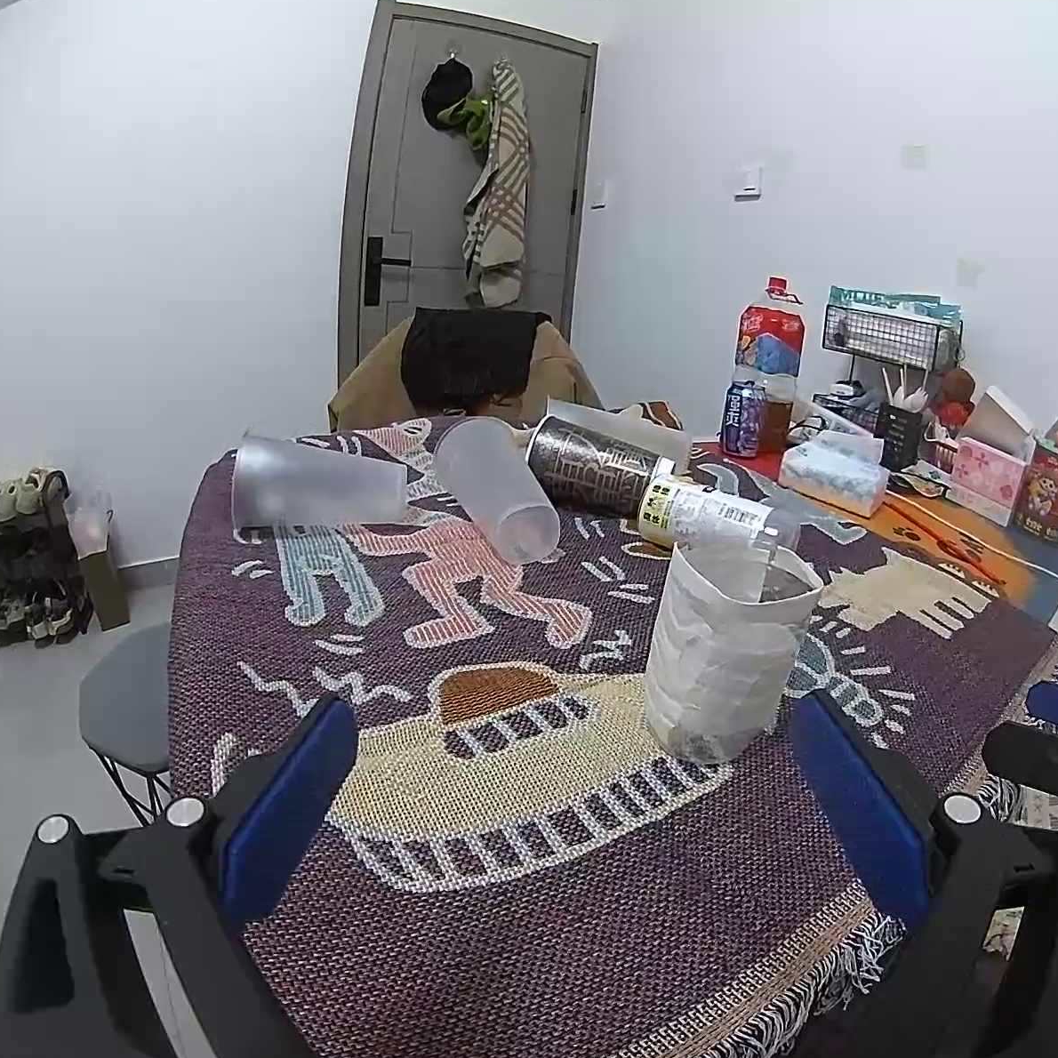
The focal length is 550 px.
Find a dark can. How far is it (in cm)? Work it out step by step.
Pixel: (584, 468)
Edge pixels: (581, 507), (608, 437)
Size in the image = sqrt((608 - 581)^2 + (507 - 437)^2) = 75 px
Actual size ≈ 7.3 cm
Depth = focal length * actual size / size in the image = 550 * 7.3 / 75 = 53.5 cm
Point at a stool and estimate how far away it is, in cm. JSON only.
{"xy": [125, 689], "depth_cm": 64.8}
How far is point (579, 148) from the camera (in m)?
1.723
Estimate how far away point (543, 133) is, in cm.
162.5
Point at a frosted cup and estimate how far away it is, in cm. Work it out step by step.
Pixel: (481, 468)
Edge pixels: (465, 510), (532, 473)
Size in the image = sqrt((532 - 465)^2 + (510 - 473)^2) = 77 px
Actual size ≈ 6.6 cm
Depth = focal length * actual size / size in the image = 550 * 6.6 / 77 = 47.1 cm
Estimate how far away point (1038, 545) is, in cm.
64.1
